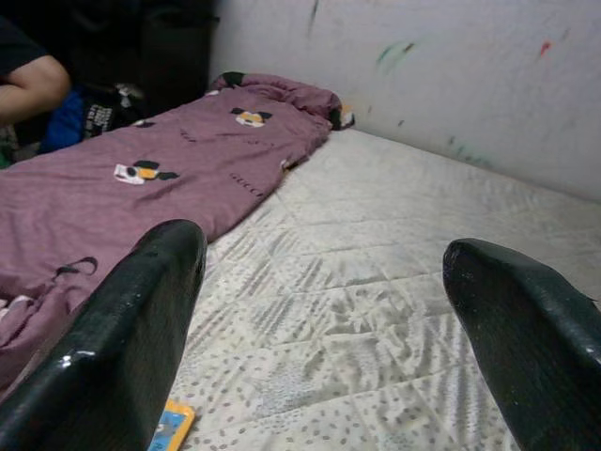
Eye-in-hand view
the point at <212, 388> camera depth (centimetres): 45.9
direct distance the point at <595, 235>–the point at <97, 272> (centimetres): 115.6
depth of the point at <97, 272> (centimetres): 54.2
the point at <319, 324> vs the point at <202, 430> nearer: point at <202, 430>
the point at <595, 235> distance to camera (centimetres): 98.9
